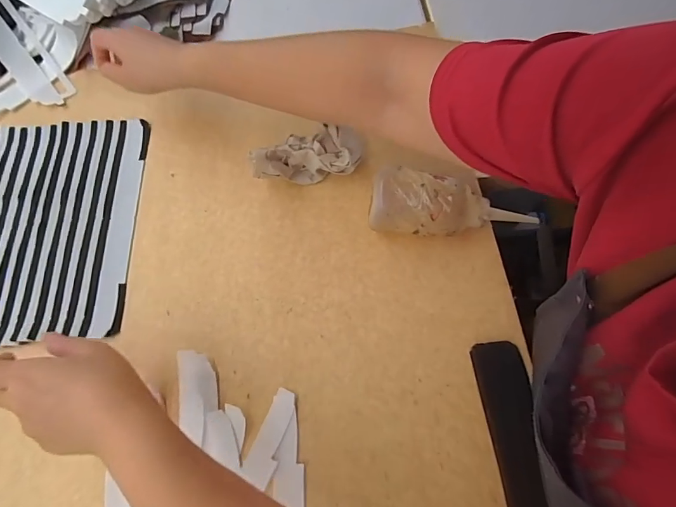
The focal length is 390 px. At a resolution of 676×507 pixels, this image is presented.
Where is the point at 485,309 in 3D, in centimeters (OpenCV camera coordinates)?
(14.3, 5.5, 38.2)

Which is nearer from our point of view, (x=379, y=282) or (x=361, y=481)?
(x=361, y=481)

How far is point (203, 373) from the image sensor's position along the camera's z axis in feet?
1.195

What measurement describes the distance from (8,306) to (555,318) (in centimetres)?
50.8

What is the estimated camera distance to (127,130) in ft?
1.551

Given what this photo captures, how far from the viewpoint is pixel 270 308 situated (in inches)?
15.55

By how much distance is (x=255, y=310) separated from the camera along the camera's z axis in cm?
39.6

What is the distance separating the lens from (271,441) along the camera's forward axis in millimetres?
349

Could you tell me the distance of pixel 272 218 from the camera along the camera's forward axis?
0.428 metres

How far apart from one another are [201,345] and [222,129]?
0.253 metres

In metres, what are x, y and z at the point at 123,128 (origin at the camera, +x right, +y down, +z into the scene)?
(-0.258, -0.151, 0.474)

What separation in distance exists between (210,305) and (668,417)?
0.360 metres

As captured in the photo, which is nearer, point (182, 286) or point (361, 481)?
point (361, 481)

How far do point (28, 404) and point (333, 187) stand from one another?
32.0 cm

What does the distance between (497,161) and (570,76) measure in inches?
2.87

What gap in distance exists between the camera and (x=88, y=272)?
41.5 centimetres

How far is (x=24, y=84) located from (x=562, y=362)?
64.6cm

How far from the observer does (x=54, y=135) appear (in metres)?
0.468

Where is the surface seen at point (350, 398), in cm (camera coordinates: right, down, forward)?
(1.1, 13.4, 36.3)

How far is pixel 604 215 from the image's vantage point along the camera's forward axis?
0.231 metres
